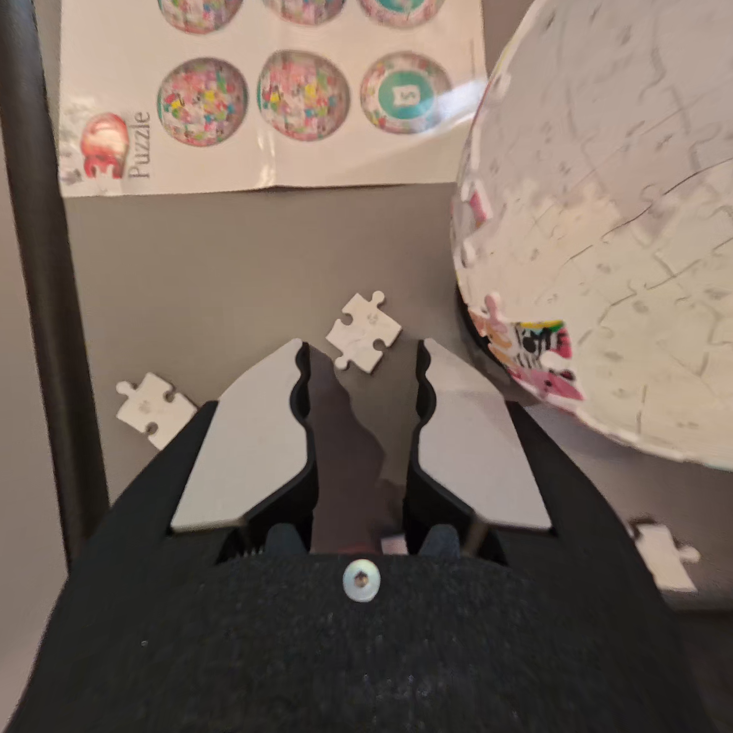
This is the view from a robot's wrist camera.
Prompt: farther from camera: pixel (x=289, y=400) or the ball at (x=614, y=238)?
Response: The ball at (x=614, y=238)

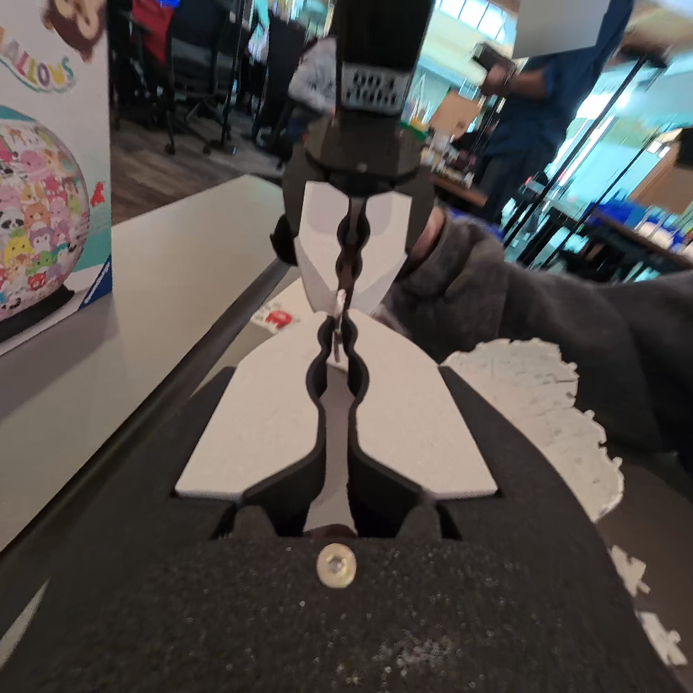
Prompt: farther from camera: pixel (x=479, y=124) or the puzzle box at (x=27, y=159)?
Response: Pixel (x=479, y=124)

